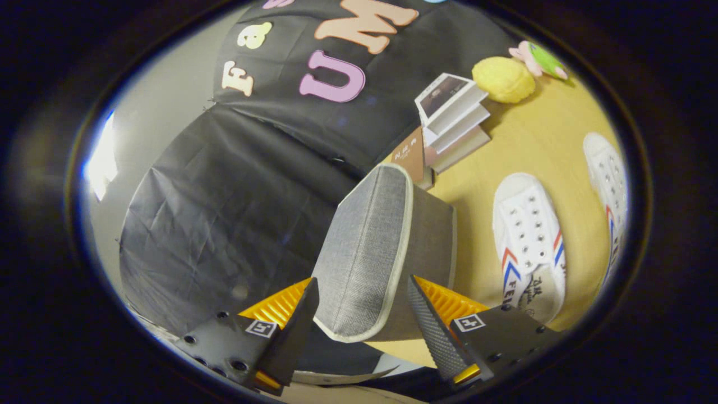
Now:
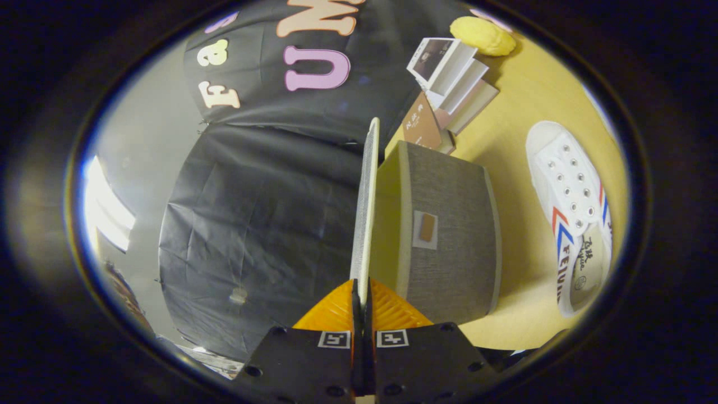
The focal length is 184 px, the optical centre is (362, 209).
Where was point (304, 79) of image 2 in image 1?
[318, 87]
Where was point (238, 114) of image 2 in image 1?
[246, 102]
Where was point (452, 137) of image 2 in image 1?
[434, 176]
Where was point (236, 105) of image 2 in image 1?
[248, 93]
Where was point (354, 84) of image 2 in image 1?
[361, 103]
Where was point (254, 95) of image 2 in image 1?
[268, 89]
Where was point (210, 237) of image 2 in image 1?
[178, 213]
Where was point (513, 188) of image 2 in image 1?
[475, 228]
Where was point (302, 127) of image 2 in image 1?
[299, 131]
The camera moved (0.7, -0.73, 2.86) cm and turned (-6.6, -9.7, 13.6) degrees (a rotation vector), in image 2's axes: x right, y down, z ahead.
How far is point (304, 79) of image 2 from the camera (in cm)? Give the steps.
Same point in image 1: (318, 87)
Lens distortion: too large to triangulate
Depth by eye: about 60.8 cm
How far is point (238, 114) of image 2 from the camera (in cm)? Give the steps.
Same point in image 1: (246, 102)
Lens distortion: too large to triangulate
Depth by eye: about 78.2 cm
